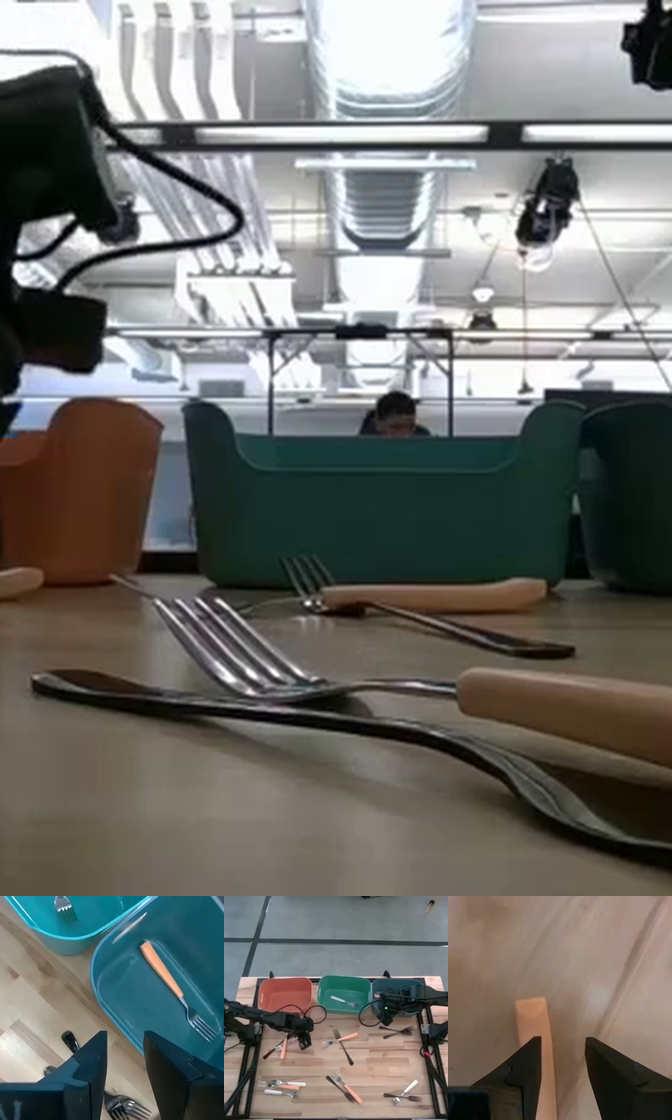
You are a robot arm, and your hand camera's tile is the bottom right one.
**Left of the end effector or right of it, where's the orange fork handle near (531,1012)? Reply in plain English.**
For alignment with the orange fork handle near (531,1012), the direction of travel is left.

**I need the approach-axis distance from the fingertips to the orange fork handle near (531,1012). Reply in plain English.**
The axial distance from the jaws to the orange fork handle near (531,1012) is 1.9 centimeters.

